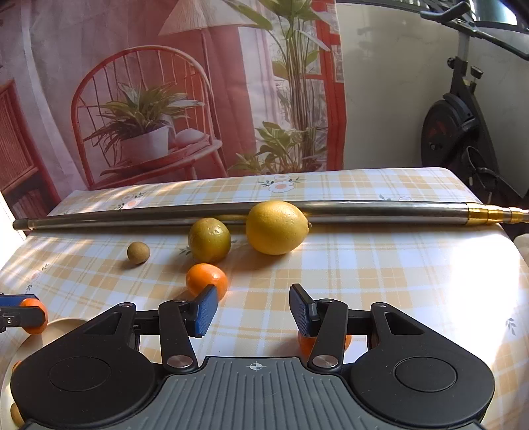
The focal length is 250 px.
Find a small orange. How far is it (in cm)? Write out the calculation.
Pixel: (201, 275)
Edges: (185, 277), (227, 284)
Size in the image = √((227 − 185)² + (284 − 277)²) = 43 px
Real size ≈ 3.9 cm
Depth = focal length × real size / size in the image = 250 × 3.9 / 43 = 22.7 cm
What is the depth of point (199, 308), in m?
0.100
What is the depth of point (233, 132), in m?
0.721
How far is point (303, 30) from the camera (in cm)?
58.6
